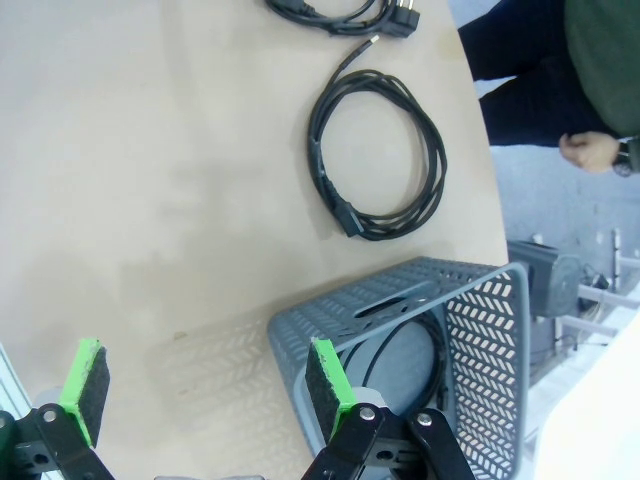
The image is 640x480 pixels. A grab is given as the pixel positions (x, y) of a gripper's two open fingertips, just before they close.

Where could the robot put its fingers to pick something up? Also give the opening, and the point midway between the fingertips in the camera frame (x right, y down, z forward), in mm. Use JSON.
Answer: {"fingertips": [[301, 184], [334, 169]], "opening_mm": 36, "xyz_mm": [-1, -66, 336]}

